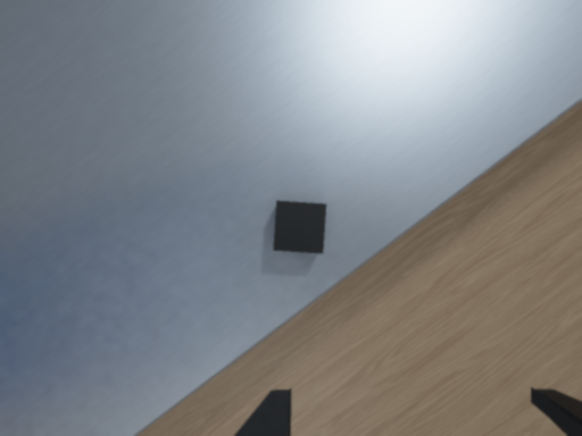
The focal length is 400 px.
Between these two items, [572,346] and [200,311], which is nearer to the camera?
[200,311]

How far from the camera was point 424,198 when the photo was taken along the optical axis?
0.777 ft

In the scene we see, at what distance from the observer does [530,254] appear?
1122 millimetres

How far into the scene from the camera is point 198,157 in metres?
0.237

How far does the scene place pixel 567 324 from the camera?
1125 mm

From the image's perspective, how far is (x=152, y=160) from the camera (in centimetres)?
23.7

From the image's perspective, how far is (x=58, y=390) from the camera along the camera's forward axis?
24.0cm

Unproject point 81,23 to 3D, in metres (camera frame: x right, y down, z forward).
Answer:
(-0.123, -0.114, 0.236)

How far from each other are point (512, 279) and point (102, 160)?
3.821 ft

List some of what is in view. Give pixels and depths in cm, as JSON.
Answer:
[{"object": "cube", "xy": [299, 227], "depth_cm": 21.1}]

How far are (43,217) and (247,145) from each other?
0.127 metres

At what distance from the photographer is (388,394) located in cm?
113.2

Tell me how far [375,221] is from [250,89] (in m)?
0.107

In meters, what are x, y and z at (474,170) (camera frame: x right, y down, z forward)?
(0.108, -0.028, 0.236)

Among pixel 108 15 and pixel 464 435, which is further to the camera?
pixel 464 435

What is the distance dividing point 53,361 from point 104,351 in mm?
30

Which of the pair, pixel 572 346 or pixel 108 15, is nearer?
pixel 108 15

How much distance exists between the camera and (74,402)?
0.240m
